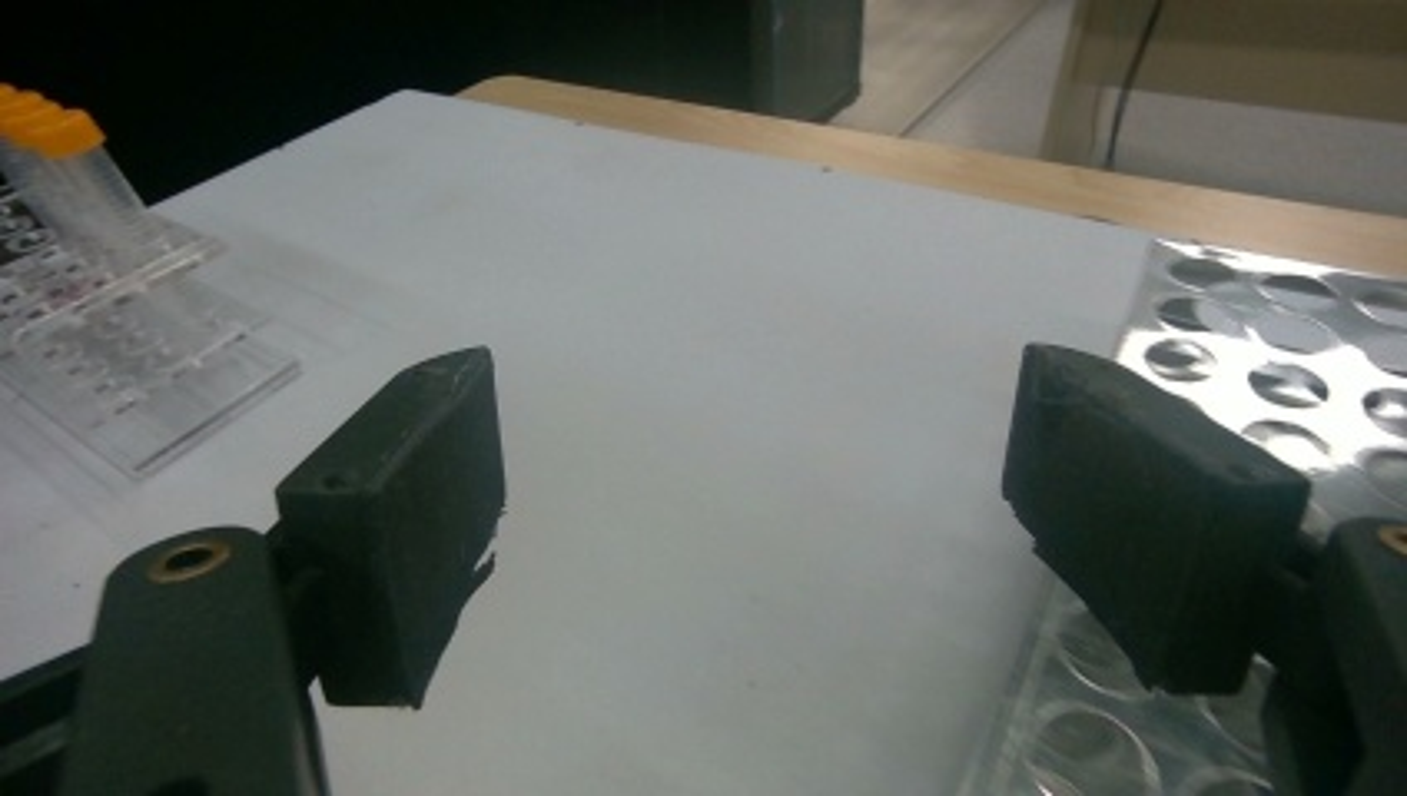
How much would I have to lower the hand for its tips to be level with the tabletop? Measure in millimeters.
124 mm
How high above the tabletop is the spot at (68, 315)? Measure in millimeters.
70 mm
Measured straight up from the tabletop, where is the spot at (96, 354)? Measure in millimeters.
32 mm
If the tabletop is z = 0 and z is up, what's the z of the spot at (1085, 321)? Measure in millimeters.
0 mm
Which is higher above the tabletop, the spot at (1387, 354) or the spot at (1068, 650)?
the spot at (1387, 354)
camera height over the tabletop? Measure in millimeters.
206 mm
